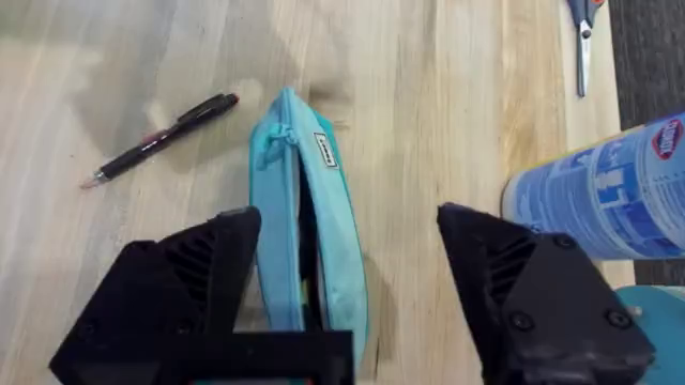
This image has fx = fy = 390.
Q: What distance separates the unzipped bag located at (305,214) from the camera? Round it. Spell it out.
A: twenty-nine centimetres
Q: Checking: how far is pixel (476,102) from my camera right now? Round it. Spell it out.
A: forty-five centimetres
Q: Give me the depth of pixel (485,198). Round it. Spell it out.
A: forty-two centimetres
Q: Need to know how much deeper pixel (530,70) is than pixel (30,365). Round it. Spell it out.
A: twenty centimetres
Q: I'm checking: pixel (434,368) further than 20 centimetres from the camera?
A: yes
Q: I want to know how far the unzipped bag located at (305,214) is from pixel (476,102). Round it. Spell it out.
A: twenty-seven centimetres
